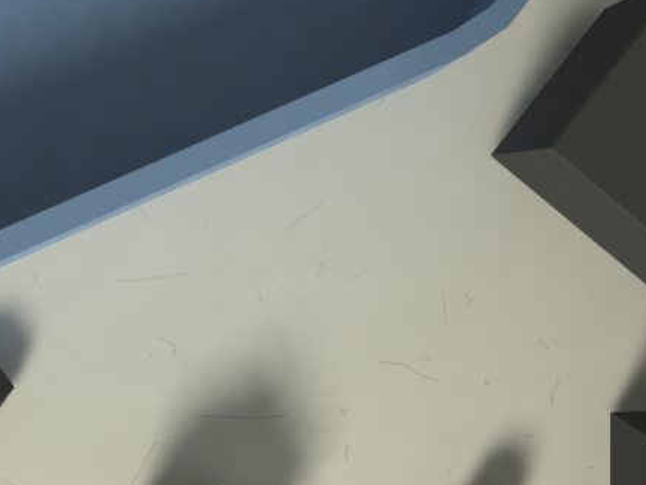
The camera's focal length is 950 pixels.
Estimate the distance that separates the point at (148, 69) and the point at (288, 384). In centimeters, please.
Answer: 9.9 centimeters.
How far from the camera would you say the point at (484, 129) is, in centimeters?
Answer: 28.2 centimeters.
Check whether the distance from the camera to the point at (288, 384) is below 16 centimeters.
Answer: No.
